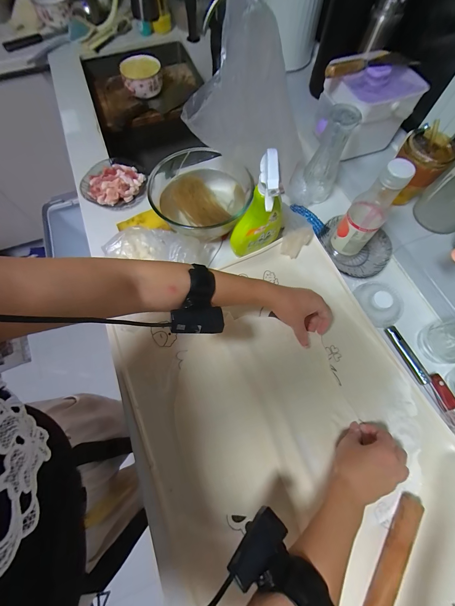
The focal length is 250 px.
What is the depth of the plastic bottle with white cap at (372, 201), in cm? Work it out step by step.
Edges: (404, 159), (339, 254)
Actual size ~ 20.4 cm
Size in the image = sqrt((404 - 339)**2 + (254 - 159)**2) = 115 px
Distance = focal length * actual size / size in the image = 250 * 20.4 / 115 = 44.3 cm
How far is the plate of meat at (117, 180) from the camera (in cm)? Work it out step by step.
Edges: (80, 183), (146, 183)
Actual size ~ 15.6 cm
Size in the image = 146 - 80 = 66 px
Distance = focal length * actual size / size in the image = 250 * 15.6 / 66 = 59.1 cm
